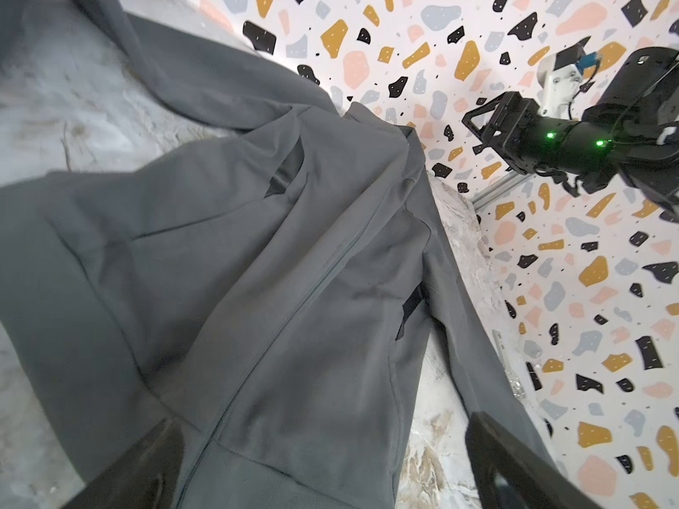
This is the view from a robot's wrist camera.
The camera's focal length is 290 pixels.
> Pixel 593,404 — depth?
It's about 56.8 centimetres away.
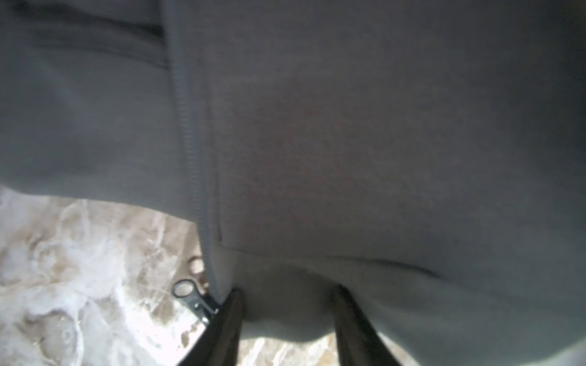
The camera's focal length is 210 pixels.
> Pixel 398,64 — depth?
It's about 6.1 centimetres away.
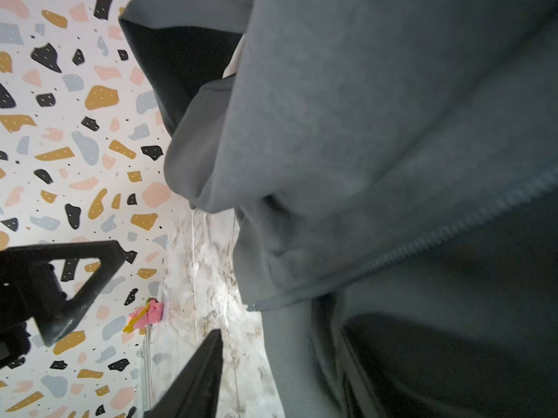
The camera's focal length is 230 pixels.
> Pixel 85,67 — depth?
It's about 45.3 centimetres away.
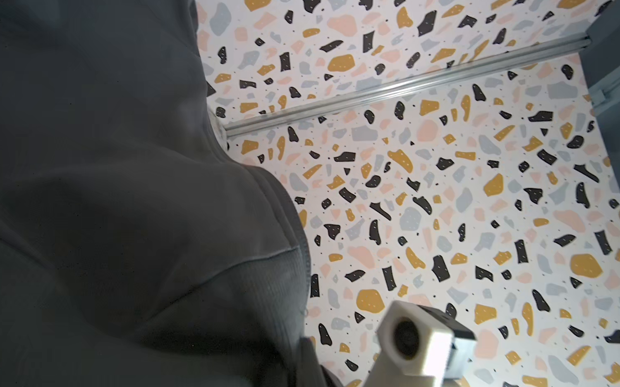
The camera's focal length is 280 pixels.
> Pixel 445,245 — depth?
It's about 72.1 centimetres away.
